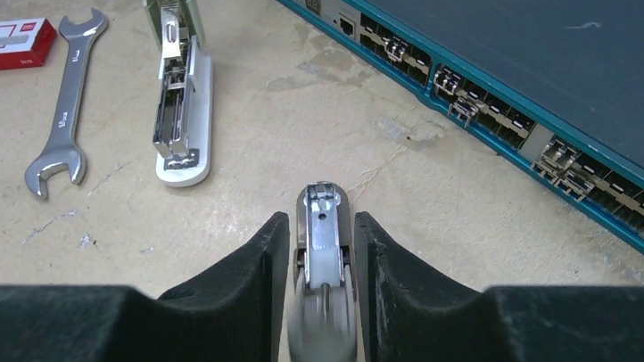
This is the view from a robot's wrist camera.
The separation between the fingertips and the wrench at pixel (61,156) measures 178 mm.
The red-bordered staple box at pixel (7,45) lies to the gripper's left.
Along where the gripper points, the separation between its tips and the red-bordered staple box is 165 mm.
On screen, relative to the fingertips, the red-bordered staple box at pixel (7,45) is higher.
